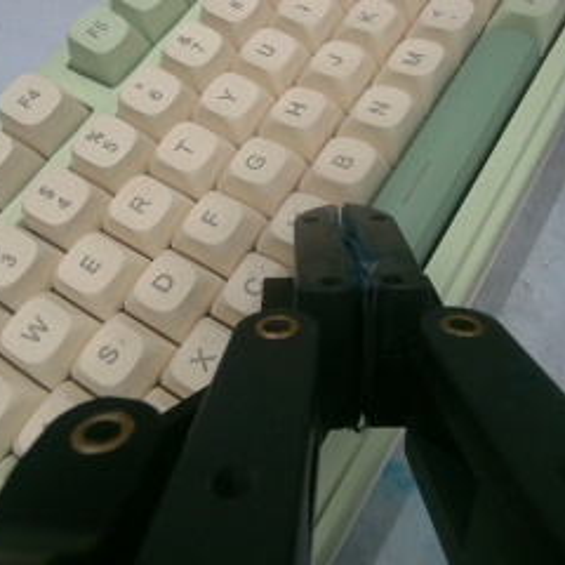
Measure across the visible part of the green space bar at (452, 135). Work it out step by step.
Physical size ≈ 1.7 cm
Opposite edges: (428, 121), (487, 155)
Size in pixels = √((487 − 428)² + (155 − 121)²) = 68 px
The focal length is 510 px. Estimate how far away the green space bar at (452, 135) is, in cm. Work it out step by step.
Distance from the camera = focal length × physical size ÷ size in pixels = 510 × 1.7 ÷ 68 = 12.8 cm
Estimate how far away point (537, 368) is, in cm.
6.8
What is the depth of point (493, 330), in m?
0.076
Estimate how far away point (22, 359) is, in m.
0.110
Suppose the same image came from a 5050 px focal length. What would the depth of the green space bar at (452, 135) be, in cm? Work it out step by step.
Distance from the camera = focal length × physical size ÷ size in pixels = 5050 × 1.7 ÷ 68 = 126.2 cm
